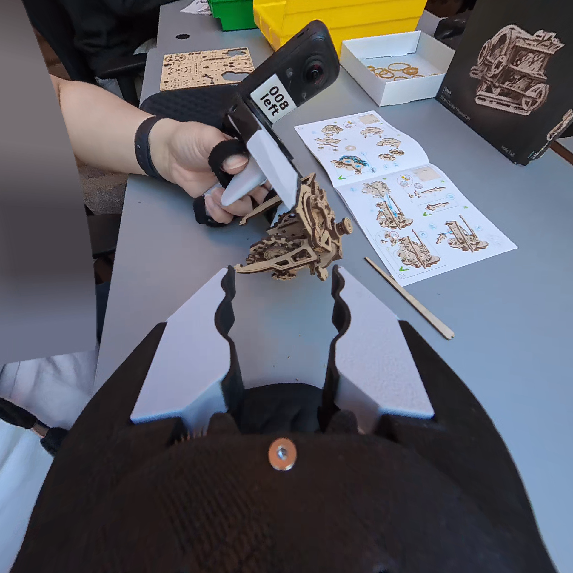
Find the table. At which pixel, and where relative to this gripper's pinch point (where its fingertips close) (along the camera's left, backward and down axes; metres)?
(161,263), offset (0.129, -0.099, -0.011)

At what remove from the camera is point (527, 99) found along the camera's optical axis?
0.949 feet

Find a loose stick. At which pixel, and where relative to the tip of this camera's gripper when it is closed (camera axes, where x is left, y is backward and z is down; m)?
(409, 299), offset (-0.115, -0.070, 0.025)

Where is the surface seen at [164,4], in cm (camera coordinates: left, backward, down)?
(38.1, -75.0, -88.1)

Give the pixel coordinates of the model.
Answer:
(297, 235)

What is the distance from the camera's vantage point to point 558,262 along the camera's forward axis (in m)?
0.24

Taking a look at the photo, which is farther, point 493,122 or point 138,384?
point 493,122

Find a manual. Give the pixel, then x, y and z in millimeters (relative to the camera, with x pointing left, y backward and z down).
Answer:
(403, 198), at (-141, -289, -106)

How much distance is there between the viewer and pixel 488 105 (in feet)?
1.09

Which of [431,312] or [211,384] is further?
[431,312]

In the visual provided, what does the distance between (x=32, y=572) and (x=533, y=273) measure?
0.35m

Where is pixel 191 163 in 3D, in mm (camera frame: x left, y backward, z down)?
(91, -230, -118)

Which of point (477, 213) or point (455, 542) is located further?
point (477, 213)

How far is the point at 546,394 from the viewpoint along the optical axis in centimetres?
18.4

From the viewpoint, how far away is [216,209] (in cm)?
23.5

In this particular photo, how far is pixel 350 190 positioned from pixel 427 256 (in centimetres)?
12.1

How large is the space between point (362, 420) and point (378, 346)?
23mm

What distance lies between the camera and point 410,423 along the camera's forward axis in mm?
60

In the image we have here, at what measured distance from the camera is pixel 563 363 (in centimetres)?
19.4

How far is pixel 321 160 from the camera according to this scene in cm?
32.3

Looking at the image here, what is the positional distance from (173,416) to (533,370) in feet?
0.86
